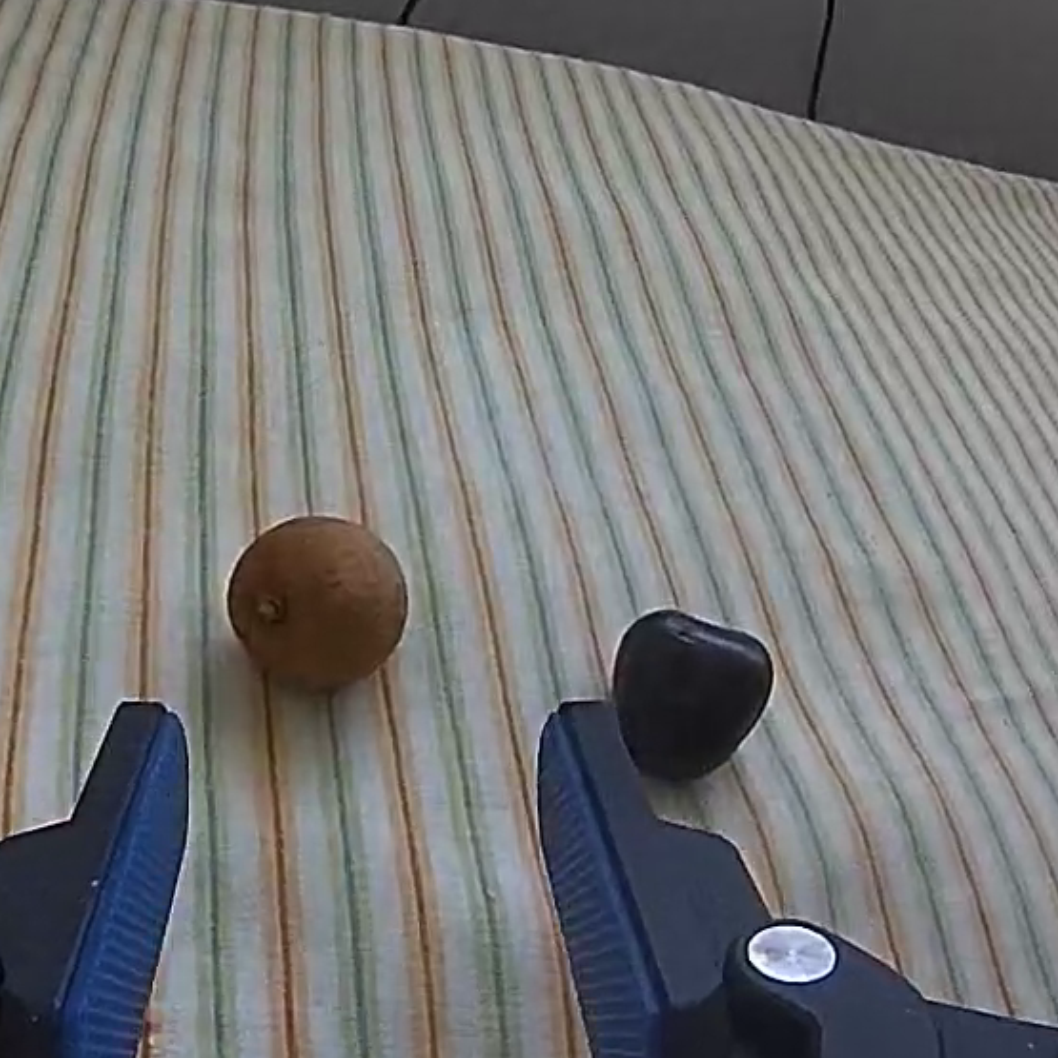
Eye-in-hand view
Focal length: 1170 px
To keep the brown fruit at x=317, y=603 from colliding with the dark fruit at x=689, y=666, which sideways direction in the image should it not be moved, right or left?
Right

Looking at a see-through print of this image from the printed side, is the dark fruit at x=689, y=666 to the right or left of the brown fruit at x=317, y=603?
Right

Was the camera aimed too far right to have the striped cloth at x=199, y=237 centred?
Yes

